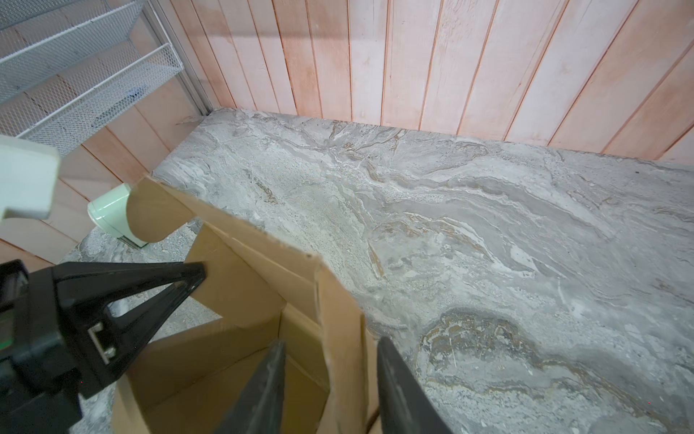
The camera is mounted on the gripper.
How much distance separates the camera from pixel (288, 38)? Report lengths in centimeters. 46.2 centimeters
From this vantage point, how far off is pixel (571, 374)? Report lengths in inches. 9.4 inches
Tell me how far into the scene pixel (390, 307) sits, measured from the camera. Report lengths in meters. 0.299 meters
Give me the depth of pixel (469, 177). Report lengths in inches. 15.5 inches
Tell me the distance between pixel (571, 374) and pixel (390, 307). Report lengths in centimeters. 17.9 centimeters
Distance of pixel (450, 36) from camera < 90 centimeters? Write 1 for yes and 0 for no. 1
